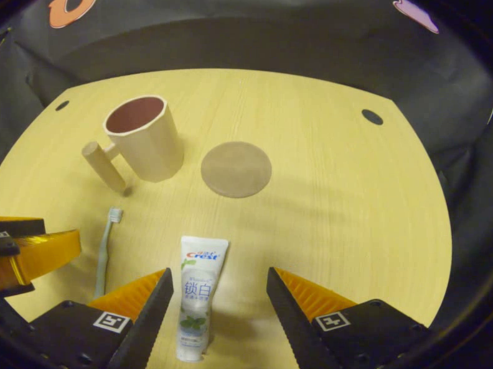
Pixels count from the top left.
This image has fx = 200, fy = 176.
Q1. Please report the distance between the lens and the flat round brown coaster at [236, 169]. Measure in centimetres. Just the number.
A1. 24.0

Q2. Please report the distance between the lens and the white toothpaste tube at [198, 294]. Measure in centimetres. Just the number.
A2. 15.5

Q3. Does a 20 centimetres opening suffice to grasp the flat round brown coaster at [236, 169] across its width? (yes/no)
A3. yes

